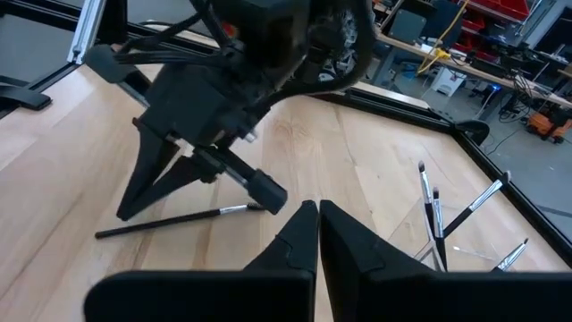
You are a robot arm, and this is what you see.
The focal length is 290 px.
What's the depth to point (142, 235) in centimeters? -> About 24.5 cm.
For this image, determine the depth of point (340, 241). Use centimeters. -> Somewhere near 7.4 cm.
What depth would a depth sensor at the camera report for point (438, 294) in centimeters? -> Somewhere near 3.5 cm.
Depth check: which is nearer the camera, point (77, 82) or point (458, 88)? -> Point (77, 82) is closer.
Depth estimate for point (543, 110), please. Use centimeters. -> Somewhere near 380.4 cm.
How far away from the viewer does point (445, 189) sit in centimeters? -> Its depth is about 46.6 cm.
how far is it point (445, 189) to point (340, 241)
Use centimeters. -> I'd say 46.1 cm.
